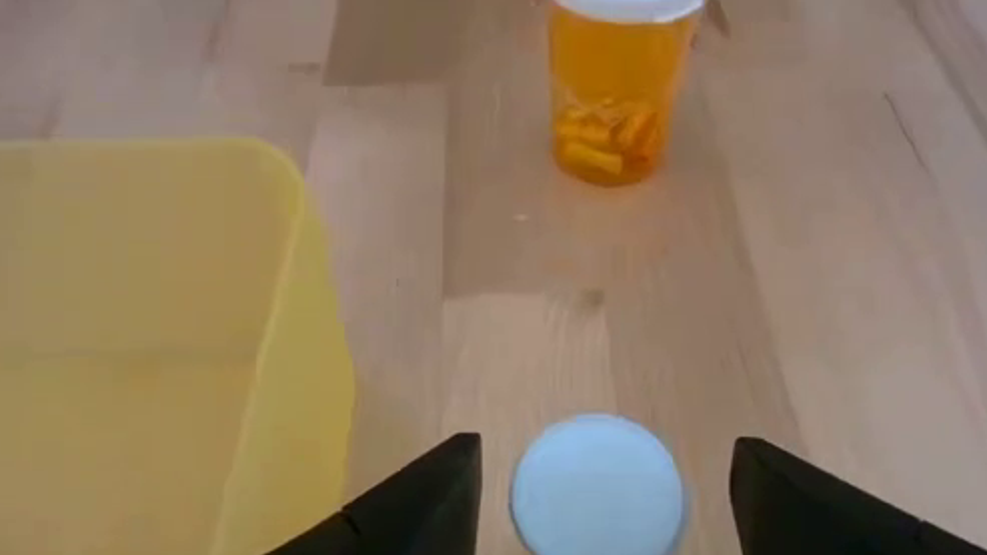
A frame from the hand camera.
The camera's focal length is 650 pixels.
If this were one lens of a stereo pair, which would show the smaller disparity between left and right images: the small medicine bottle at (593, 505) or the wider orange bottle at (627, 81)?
The wider orange bottle.
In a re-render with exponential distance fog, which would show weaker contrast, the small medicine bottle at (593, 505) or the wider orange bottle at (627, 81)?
The wider orange bottle.
